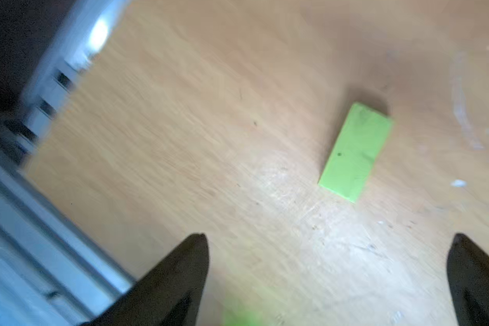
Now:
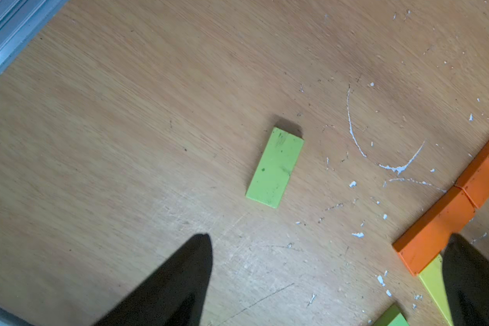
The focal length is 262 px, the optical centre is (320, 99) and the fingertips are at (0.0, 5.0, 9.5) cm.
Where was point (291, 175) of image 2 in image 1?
[375, 164]
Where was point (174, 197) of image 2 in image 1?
[244, 175]
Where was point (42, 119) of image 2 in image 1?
[130, 85]
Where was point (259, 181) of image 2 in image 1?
[334, 167]
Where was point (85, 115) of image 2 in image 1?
[164, 83]
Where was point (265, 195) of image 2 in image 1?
[341, 185]
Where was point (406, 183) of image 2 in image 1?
out of view
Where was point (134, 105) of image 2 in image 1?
[206, 74]
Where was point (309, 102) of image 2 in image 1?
[401, 71]
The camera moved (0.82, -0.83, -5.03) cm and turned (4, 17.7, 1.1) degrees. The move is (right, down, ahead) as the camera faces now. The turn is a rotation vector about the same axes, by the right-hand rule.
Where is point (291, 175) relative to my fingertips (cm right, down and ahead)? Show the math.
Same point in image 1: (375, 164)
Lens distortion: small
Without the rotation = (375, 164) rotated by (-4, -17.7, -1.1) degrees = (295, 182)
Shift in y = 182 - 175 = 7 px, too small to triangulate
Depth: about 24.5 cm
Right of the camera: about -2.7 cm
Down from the camera: about 6.7 cm
From the fingertips = (right, down, depth) - fingertips = (-2.7, 6.7, 24.5) - (0.0, 5.0, 9.5) = (-2.7, 1.7, 15.0) cm
Would the fingertips close on that exact spot? no
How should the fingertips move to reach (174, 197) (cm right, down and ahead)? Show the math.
Same point in image 1: (244, 175)
Lens distortion: small
Without the rotation = (244, 175) rotated by (-4, -17.7, -1.1) degrees = (143, 212)
Shift in x = 143 - 174 = -31 px
Pixels from centre = 143 - 320 = -177 px
Depth = (focal length * move right - pixels from centre * move ahead) / shift = (262 * 0.82 - (-177) * (-5.03)) / (-31) = (214.84 - 890.31) / (-31) = -675.47 / (-31) = 21.8 cm
Right of the camera: about -12.3 cm
Down from the camera: about 7.7 cm
From the fingertips = (right, down, depth) - fingertips = (-12.3, 7.7, 21.8) - (0.0, 5.0, 9.5) = (-12.3, 2.7, 12.3) cm
Would the fingertips close on that exact spot? no
